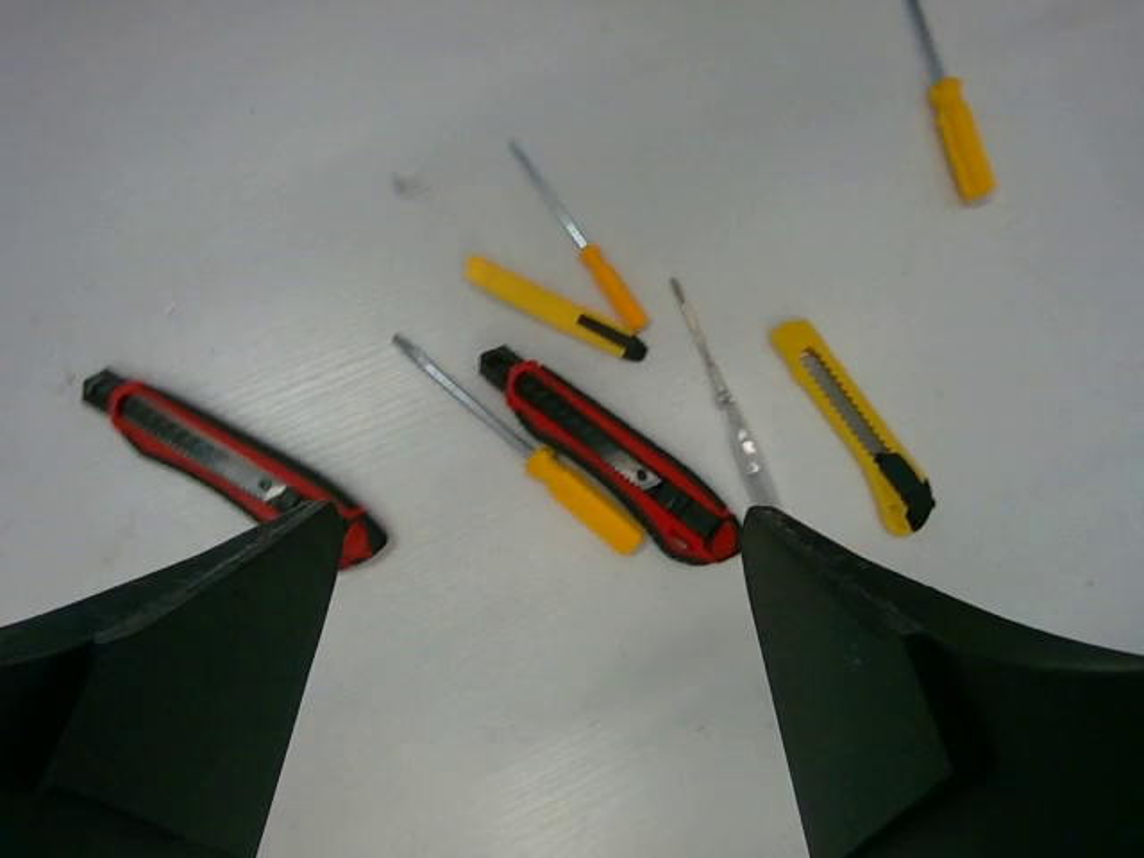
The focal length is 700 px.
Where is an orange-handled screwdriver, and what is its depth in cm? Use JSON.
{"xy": [610, 281], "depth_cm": 35.7}
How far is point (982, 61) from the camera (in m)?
0.391
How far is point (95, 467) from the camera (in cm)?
33.7
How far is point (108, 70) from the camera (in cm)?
35.3
